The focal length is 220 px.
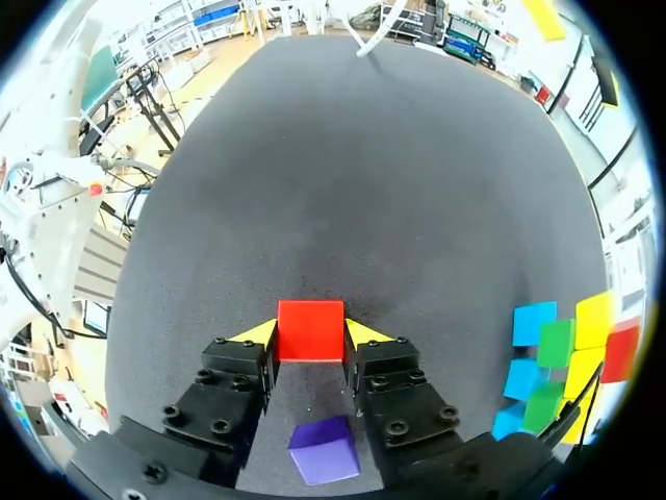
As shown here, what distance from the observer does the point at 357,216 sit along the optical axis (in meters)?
0.146

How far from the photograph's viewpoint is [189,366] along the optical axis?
112mm

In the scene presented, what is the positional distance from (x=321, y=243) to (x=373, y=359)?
88 mm

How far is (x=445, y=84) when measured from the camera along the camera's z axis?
0.220 meters

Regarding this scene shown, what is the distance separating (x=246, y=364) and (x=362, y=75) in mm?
309

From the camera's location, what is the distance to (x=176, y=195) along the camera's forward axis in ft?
0.529

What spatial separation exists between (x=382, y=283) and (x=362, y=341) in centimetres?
5.7

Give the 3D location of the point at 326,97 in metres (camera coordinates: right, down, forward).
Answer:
(0.008, -0.155, 0.199)

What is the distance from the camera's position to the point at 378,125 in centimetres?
17.9

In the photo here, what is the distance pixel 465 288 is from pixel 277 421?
0.491ft

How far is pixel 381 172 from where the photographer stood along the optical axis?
0.521 ft

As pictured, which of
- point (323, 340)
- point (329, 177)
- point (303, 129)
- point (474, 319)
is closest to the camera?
point (323, 340)

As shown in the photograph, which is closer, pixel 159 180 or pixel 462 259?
pixel 462 259

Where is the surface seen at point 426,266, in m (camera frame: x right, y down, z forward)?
(0.070, 0.015, 0.132)

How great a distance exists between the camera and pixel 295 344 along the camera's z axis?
0.305 ft

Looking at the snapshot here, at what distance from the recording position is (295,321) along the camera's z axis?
0.097 m

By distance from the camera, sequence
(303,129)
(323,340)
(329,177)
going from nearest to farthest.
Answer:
(323,340), (329,177), (303,129)

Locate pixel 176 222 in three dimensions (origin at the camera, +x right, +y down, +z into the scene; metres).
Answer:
(-0.115, -0.016, 0.151)

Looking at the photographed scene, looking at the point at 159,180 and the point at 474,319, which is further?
the point at 159,180

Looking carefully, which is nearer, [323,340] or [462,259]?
[323,340]

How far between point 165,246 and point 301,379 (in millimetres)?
139

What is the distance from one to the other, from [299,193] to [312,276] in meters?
0.061

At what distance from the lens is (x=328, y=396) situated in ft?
0.347
